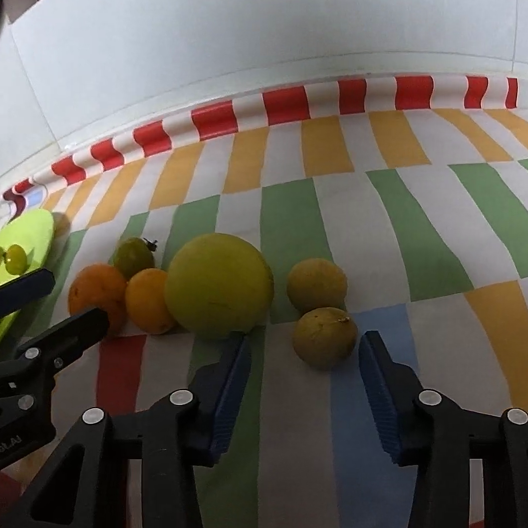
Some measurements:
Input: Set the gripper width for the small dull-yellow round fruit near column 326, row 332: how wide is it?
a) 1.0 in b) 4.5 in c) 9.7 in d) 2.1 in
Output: a)
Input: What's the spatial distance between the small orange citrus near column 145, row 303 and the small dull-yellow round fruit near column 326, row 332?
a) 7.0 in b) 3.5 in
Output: b)
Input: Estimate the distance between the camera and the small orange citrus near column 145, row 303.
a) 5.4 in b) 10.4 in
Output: a)
